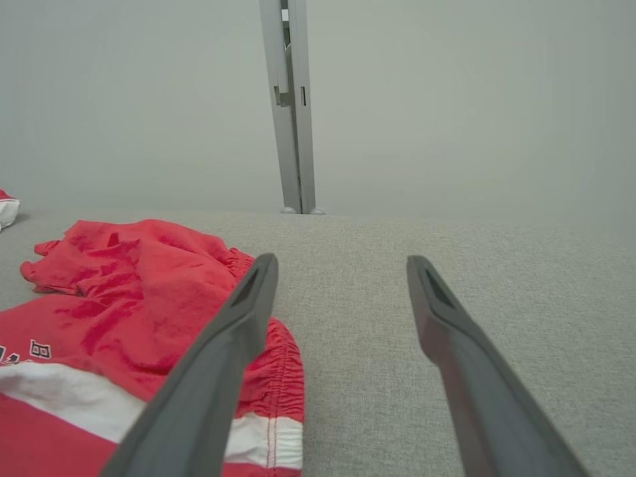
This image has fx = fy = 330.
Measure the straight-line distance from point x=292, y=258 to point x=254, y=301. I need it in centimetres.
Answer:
Approximately 26.1 cm.
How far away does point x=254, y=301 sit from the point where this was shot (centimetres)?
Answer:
It's roughly 8.5 cm from the lens.
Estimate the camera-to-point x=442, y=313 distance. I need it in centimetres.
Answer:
8.0 cm or so.
